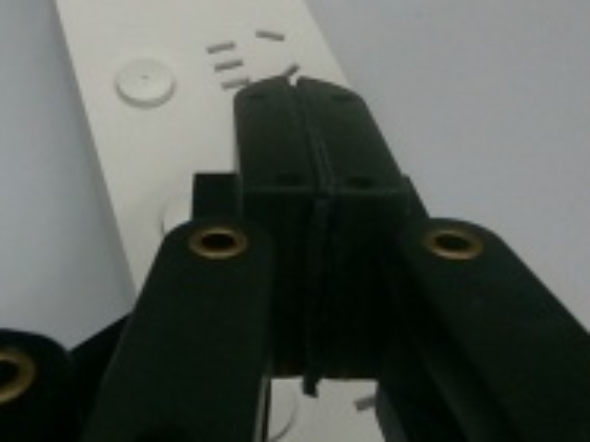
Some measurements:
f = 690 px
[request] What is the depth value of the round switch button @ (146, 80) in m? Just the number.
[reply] 0.170
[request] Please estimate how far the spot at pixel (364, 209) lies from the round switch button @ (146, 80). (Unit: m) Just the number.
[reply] 0.104
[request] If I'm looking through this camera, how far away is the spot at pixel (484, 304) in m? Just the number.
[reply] 0.070
